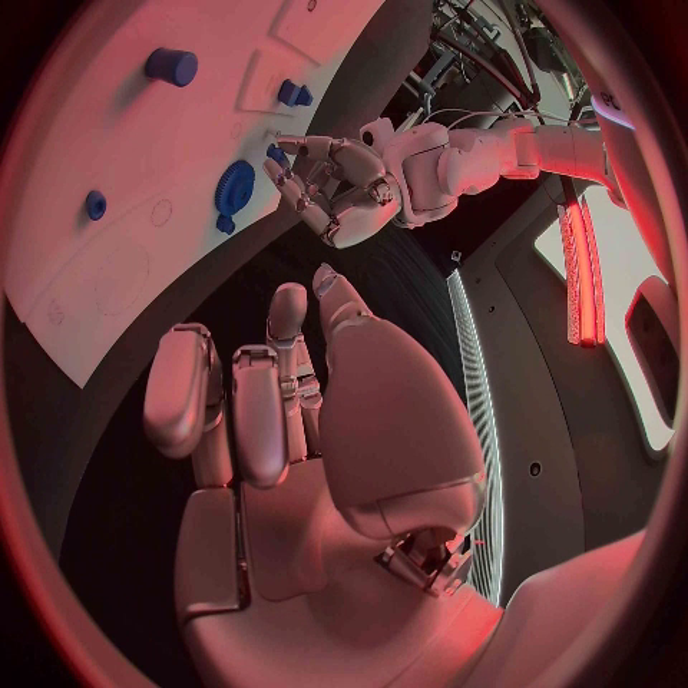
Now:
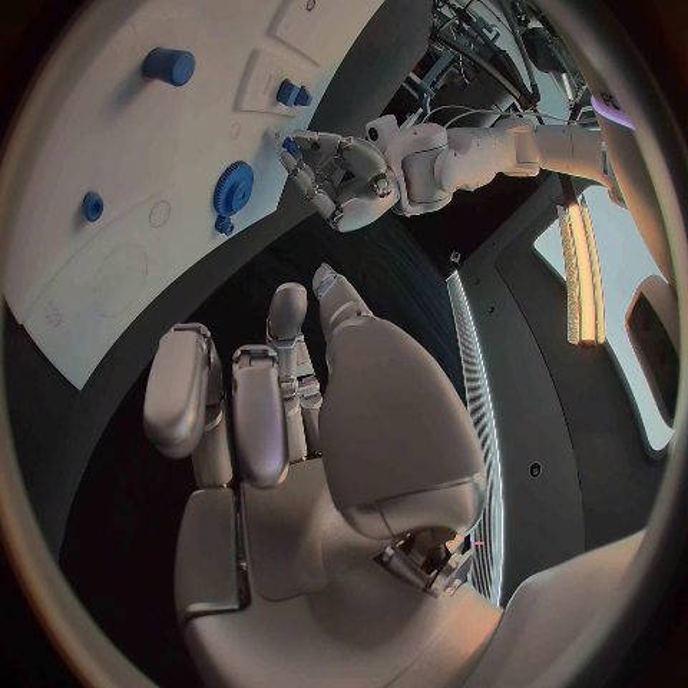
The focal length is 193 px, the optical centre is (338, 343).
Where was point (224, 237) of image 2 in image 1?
[225, 235]
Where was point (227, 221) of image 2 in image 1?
[228, 220]
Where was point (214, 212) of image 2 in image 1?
[215, 211]
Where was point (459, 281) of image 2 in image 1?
[459, 280]
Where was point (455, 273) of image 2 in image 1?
[455, 271]
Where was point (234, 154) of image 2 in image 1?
[235, 153]
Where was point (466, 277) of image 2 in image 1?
[466, 276]
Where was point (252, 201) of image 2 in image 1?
[254, 200]
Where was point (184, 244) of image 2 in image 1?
[185, 243]
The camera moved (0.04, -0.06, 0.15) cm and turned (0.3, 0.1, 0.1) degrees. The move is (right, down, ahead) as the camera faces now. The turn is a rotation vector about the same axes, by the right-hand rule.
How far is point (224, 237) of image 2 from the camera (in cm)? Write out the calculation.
Match in image 1: (225, 235)
Lens distortion: too large to triangulate
Estimated depth ~ 24.4 cm
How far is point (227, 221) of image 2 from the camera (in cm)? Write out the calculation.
Match in image 1: (228, 220)
Lens distortion: too large to triangulate
Estimated depth ~ 21.1 cm
